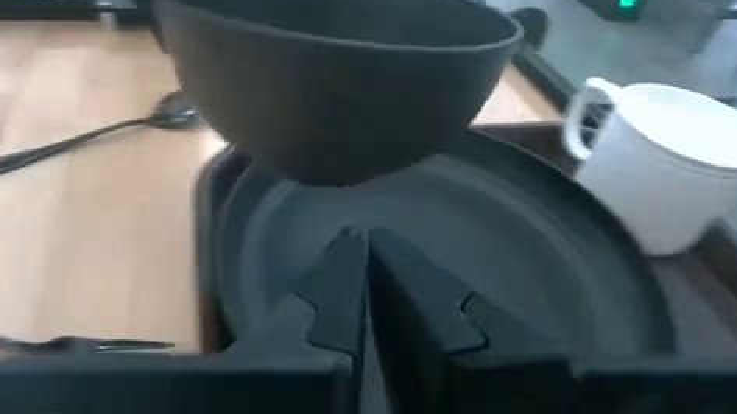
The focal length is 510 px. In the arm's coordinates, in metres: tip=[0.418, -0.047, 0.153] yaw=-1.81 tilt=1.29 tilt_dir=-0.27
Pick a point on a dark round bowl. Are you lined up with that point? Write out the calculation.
Dark round bowl: pixel (340, 63)
Where the gripper would land, going straight down: below the image
Gap right in the image ~ -0.008 m
Gap up in the image ~ 0.061 m
Image right, in the arm's axes = (cos(yaw), sin(yaw)) = (cos(-1.81), sin(-1.81)) = (-0.237, -0.972)
Image up, in the arm's axes = (-sin(yaw), cos(yaw)) = (0.972, -0.237)
Move = gap right * image right + gap up * image up = -0.008 * (-0.237, -0.972) + 0.061 * (0.972, -0.237) = (0.061, -0.007) m
Target = tip + move = (0.418, -0.047) + (0.061, -0.007) = (0.479, -0.054) m
Distance to move = sqrt(0.061**2 + (-0.007)**2) = 0.061 m
Lined up (within 0.02 m)? 0.061 >= 0.02, so no
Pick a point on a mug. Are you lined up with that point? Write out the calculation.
Mug: pixel (683, 150)
Where the gripper would land, going straight down: below the image
Gap right in the image ~ 0.202 m
Gap up in the image ~ 0.162 m
Image right, in the arm's axes = (cos(yaw), sin(yaw)) = (cos(-1.81), sin(-1.81)) = (-0.237, -0.972)
Image up, in the arm's axes = (-sin(yaw), cos(yaw)) = (0.972, -0.237)
Move = gap right * image right + gap up * image up = 0.202 * (-0.237, -0.972) + 0.162 * (0.972, -0.237) = (0.110, -0.235) m
Target = tip + move = (0.418, -0.047) + (0.110, -0.235) = (0.528, -0.282) m
Distance to move = sqrt(0.110**2 + (-0.235)**2) = 0.259 m
Lined up (within 0.02 m)? 0.259 >= 0.02, so no
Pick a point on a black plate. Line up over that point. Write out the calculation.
Black plate: pixel (505, 221)
Where the gripper would land, going straight down: below the image
Gap right in the image ~ 0.129 m
Gap up in the image ~ 0.181 m
Image right, in the arm's axes = (cos(yaw), sin(yaw)) = (cos(-1.81), sin(-1.81)) = (-0.237, -0.972)
Image up, in the arm's axes = (-sin(yaw), cos(yaw)) = (0.972, -0.237)
Move = gap right * image right + gap up * image up = 0.129 * (-0.237, -0.972) + 0.181 * (0.972, -0.237) = (0.145, -0.168) m
Target = tip + move = (0.418, -0.047) + (0.145, -0.168) = (0.563, -0.215) m
Distance to move = sqrt(0.145**2 + (-0.168)**2) = 0.222 m
Lined up already (within 0.02 m)? 0.222 >= 0.02, so no
